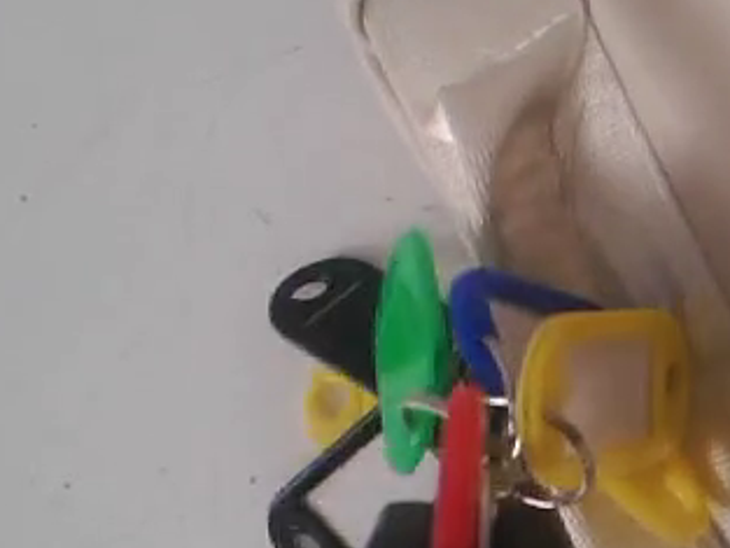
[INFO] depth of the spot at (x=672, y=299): 166 mm.
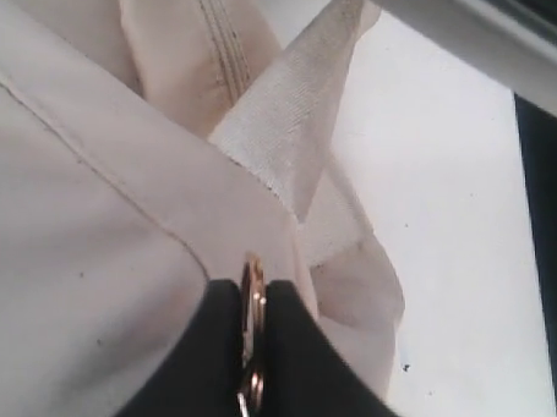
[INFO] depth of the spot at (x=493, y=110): 321 mm.
